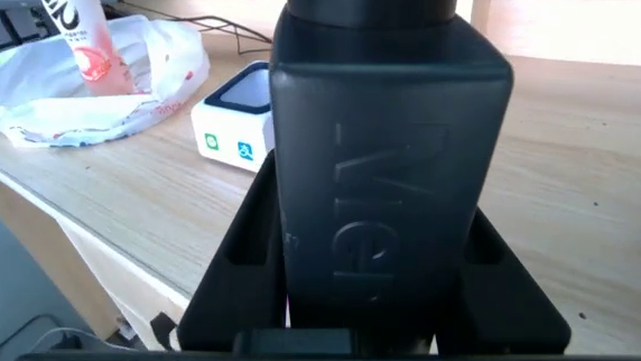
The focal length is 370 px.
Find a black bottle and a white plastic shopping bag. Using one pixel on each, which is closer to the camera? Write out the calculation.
Black bottle: pixel (390, 79), depth ≈ 5.3 cm
White plastic shopping bag: pixel (27, 89), depth ≈ 55.2 cm
Comparison: 5.3 < 55.2
Closer to the camera: black bottle
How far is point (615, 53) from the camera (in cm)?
44.3
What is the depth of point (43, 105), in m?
0.440
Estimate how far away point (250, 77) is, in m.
0.392
